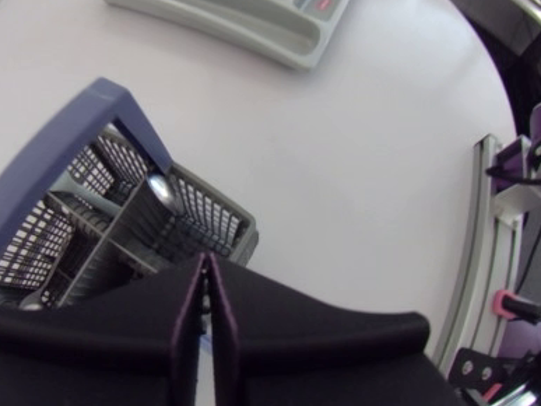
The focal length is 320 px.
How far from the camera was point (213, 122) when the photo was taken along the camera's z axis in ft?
1.103

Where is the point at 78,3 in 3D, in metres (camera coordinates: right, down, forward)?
(-0.296, -0.326, 0.369)

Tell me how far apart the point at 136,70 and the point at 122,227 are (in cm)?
25.1

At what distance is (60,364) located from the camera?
0.118ft

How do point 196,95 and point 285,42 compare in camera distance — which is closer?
point 196,95

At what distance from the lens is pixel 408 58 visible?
1.385ft

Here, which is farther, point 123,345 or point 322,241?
point 322,241

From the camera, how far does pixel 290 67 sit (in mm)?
376

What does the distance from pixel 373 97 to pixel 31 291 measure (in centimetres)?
43.9

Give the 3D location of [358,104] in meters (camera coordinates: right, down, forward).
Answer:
(0.114, -0.120, 0.375)

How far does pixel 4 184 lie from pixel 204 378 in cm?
25.2

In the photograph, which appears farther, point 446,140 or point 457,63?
point 457,63

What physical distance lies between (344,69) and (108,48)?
1.051ft

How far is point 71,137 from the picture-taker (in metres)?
0.092

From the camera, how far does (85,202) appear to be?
0.209 meters

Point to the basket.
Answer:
(73, 227)

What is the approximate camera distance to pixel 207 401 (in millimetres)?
255

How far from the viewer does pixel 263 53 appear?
1.182 feet
